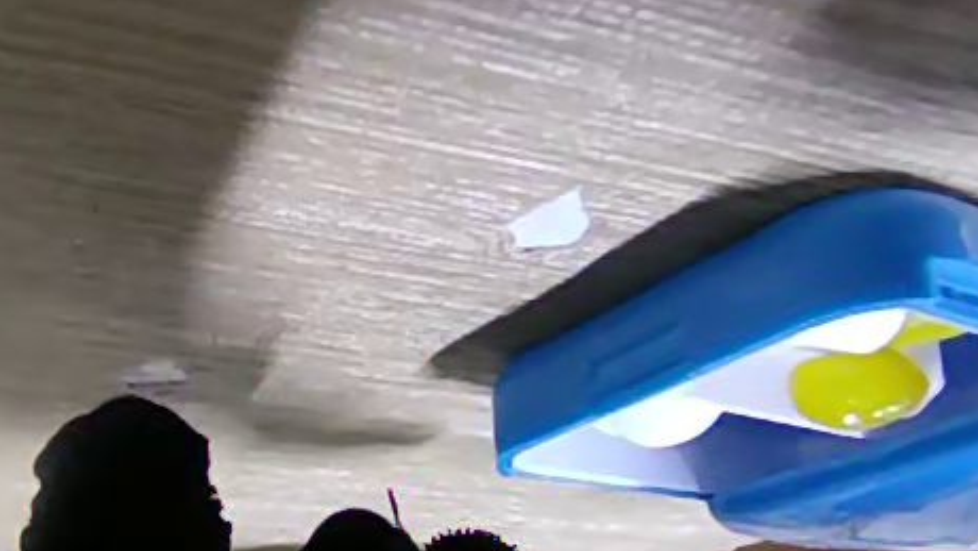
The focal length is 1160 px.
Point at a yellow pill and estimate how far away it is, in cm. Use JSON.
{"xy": [857, 388], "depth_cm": 12.3}
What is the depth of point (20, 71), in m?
0.090
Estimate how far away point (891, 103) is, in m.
0.098
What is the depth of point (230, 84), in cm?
9.3
